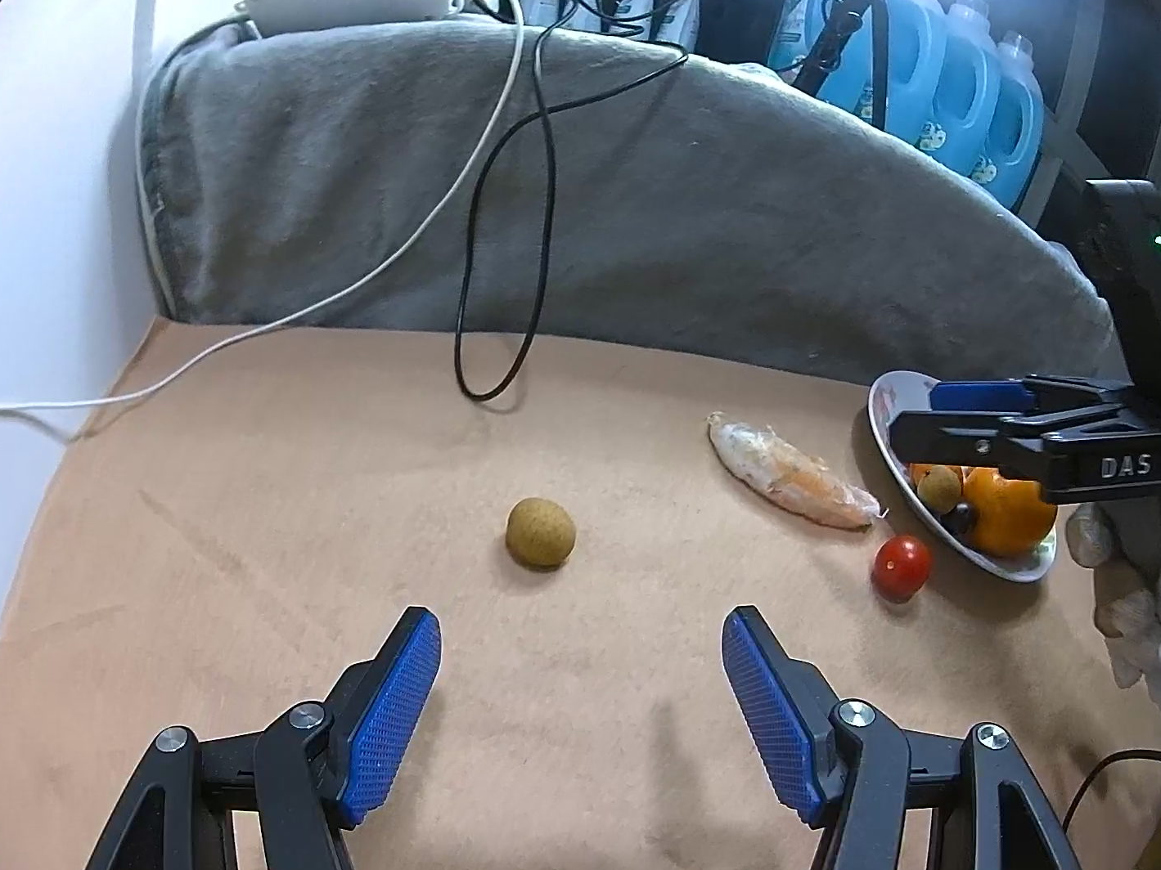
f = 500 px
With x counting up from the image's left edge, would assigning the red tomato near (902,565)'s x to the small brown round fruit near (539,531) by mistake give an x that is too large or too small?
Too large
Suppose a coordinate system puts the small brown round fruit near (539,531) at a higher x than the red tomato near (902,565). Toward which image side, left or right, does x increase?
Left
